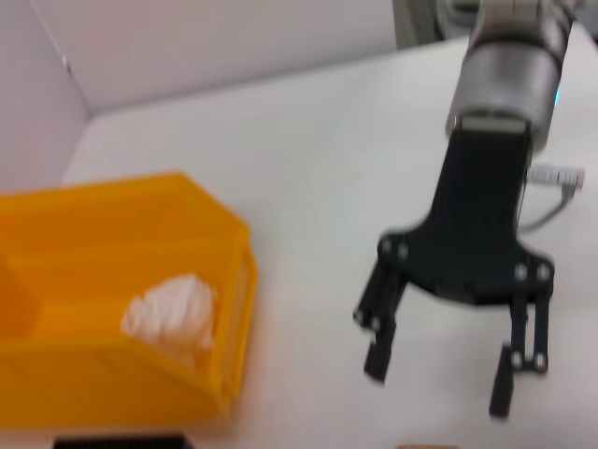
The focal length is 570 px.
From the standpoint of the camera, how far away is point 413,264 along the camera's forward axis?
26.1cm

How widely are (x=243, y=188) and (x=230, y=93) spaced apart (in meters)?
0.16

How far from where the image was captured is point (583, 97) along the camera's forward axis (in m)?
0.50

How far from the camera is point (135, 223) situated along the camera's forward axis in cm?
41.4

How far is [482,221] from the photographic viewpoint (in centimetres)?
26.6

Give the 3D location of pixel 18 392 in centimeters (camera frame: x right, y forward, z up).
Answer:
(-16.3, 34.1, -9.9)

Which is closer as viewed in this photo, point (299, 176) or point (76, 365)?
point (76, 365)

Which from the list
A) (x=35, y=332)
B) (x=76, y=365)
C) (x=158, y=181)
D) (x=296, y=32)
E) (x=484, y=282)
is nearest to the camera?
(x=484, y=282)

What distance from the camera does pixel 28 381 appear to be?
328 millimetres

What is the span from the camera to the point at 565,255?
402 millimetres

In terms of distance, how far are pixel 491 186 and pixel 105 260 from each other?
0.971 ft

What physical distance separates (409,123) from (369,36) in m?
0.17

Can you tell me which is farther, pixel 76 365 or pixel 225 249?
pixel 225 249

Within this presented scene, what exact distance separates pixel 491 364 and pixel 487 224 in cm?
13.7

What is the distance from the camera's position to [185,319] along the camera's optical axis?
385 millimetres

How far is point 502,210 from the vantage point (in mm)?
267

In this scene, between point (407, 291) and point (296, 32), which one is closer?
point (407, 291)

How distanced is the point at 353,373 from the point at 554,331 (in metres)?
0.13

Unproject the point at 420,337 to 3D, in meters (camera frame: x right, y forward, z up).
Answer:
(0.087, 0.386, -0.075)

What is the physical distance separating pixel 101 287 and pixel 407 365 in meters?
0.25

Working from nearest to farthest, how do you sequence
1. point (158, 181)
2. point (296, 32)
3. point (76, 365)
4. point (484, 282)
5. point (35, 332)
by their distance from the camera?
point (484, 282)
point (76, 365)
point (158, 181)
point (35, 332)
point (296, 32)

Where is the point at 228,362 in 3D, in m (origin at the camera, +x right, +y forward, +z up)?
(-0.040, 0.357, -0.085)

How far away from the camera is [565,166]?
45.5 centimetres
